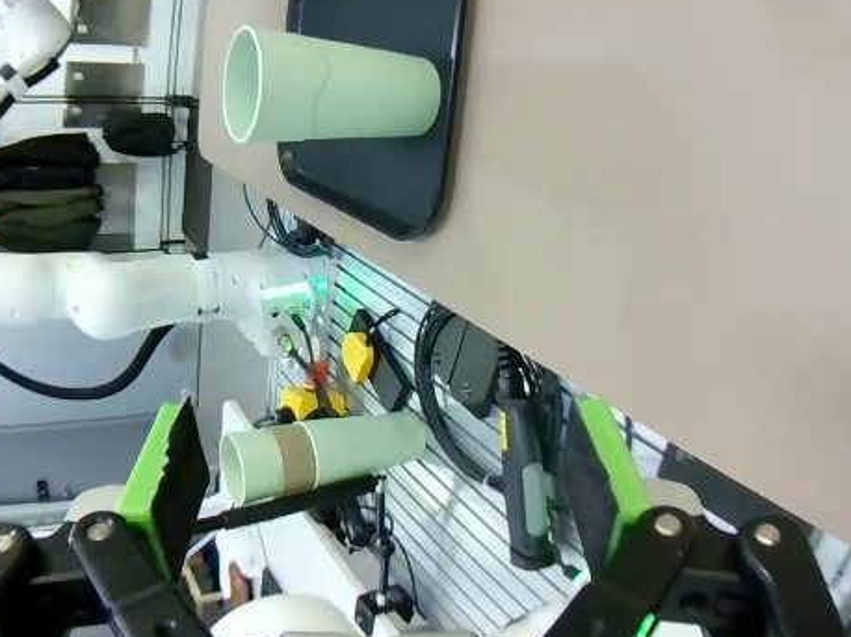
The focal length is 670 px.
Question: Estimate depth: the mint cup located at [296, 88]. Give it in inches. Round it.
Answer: about 18 in

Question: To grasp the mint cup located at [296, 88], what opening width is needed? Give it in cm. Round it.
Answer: about 7 cm

